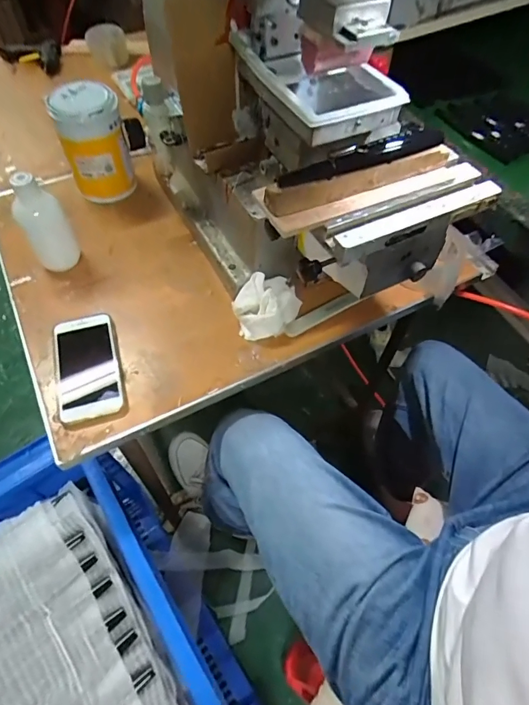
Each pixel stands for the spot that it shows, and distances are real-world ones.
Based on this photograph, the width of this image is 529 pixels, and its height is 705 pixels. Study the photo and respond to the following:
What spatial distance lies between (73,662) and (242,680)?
619mm

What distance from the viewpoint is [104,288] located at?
2.020 feet

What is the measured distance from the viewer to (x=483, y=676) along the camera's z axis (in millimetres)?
274

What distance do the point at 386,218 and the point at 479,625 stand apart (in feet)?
1.134

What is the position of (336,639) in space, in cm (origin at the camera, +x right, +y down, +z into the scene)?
(7.4, 29.3, 42.5)

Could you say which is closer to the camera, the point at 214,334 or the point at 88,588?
the point at 88,588

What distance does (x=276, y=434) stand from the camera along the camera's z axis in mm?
543

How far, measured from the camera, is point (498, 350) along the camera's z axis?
1.382m

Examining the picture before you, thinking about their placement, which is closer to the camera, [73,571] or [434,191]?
[434,191]

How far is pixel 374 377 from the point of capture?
117.0cm

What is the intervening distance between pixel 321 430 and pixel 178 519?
1.450 ft

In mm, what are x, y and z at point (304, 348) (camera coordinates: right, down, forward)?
(56, -5, 591)

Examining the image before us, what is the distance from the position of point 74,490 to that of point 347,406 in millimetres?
761

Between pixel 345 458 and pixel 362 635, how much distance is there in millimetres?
773

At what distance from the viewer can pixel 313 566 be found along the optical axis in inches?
17.76

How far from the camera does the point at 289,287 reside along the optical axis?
59.3 cm

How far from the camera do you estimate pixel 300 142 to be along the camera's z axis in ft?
1.503

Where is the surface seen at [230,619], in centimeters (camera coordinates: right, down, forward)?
(-7.9, 61.6, 95.8)

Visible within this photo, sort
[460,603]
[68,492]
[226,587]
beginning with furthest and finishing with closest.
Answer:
[226,587], [68,492], [460,603]

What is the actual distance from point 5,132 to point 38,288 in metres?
0.413

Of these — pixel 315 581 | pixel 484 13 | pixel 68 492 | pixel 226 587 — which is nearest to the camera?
pixel 315 581

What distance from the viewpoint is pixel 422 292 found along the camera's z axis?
637mm

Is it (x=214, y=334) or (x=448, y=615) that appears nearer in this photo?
(x=448, y=615)
